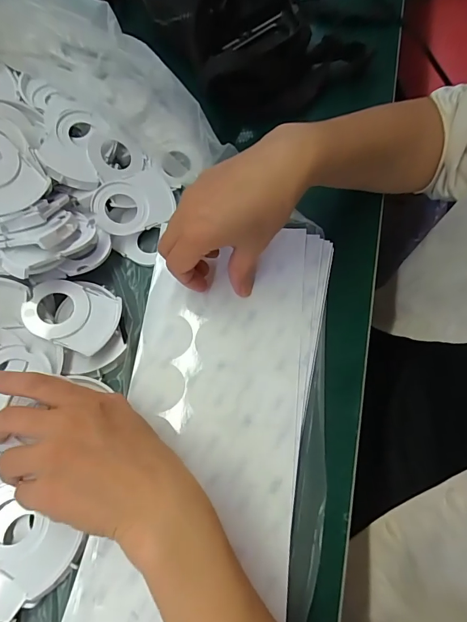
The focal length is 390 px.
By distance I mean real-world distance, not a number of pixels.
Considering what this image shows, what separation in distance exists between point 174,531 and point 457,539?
192 millimetres

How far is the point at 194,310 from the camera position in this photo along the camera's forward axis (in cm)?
33.7

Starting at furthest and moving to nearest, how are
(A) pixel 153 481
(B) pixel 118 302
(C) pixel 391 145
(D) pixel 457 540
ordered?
(B) pixel 118 302
(C) pixel 391 145
(D) pixel 457 540
(A) pixel 153 481

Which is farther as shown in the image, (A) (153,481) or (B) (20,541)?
(B) (20,541)

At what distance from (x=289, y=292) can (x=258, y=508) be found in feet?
0.564

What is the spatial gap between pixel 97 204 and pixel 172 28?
23.7cm

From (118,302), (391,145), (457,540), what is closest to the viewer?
(457,540)

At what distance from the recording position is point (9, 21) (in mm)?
390

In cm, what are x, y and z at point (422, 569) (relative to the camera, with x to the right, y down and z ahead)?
(13.9, 19.0, 28.8)

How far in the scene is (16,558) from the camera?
0.272 metres

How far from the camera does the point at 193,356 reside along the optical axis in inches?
12.73

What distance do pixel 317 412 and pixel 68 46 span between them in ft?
1.437

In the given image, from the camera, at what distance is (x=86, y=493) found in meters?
0.217

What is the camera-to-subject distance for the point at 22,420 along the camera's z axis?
0.246 m

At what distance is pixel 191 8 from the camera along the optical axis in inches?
16.38

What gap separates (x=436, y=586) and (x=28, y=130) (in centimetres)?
50.4

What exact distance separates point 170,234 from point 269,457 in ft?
0.603

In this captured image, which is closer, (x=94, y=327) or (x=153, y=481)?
(x=153, y=481)

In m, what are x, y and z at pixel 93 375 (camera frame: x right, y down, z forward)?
(-0.117, 0.055, 0.328)

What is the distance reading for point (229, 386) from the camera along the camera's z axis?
12.18 inches

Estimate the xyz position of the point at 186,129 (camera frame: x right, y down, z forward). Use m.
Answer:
(-0.046, -0.176, 0.378)

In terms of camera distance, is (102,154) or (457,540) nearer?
(457,540)

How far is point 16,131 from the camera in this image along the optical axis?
349 mm
